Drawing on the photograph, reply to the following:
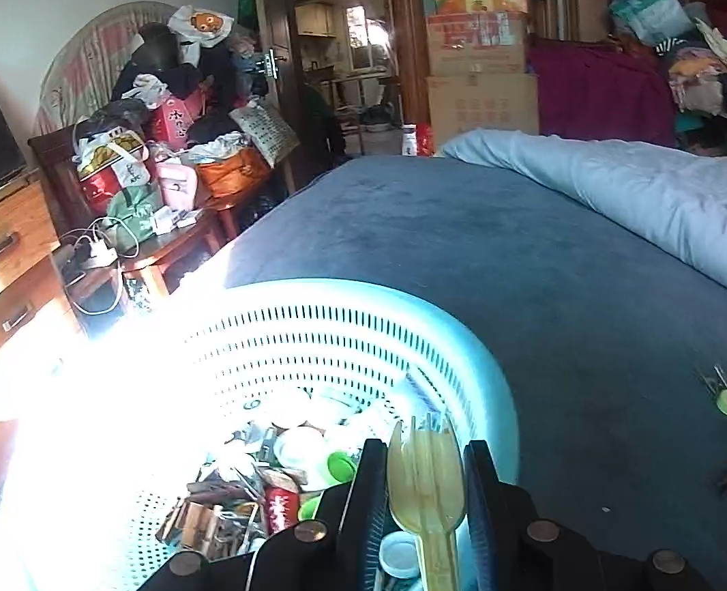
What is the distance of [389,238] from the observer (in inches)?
28.69

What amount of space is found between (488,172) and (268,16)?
1678mm

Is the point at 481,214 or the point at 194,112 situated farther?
the point at 194,112

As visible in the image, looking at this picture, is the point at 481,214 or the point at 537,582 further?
the point at 481,214

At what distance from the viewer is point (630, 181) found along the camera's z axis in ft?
2.155

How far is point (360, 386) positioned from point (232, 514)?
15.9 cm

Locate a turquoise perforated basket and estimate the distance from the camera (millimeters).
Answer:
(477, 366), 247 millimeters

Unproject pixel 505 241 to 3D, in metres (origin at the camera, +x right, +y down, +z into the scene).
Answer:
(0.237, -0.094, 0.674)

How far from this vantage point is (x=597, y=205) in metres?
0.723

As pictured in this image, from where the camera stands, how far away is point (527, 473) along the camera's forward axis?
0.287 meters

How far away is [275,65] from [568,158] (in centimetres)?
172.3

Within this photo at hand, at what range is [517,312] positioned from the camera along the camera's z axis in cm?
49.0

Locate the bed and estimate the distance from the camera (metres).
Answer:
(559, 284), 0.535 metres

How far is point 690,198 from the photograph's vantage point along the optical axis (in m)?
0.545

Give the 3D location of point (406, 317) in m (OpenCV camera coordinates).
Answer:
(0.033, 0.017, 0.319)

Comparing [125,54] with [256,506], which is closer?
[256,506]

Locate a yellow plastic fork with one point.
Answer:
[428, 482]

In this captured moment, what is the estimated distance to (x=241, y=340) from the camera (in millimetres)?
388

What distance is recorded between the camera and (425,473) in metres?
0.106

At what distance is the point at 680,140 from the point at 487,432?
1837 millimetres
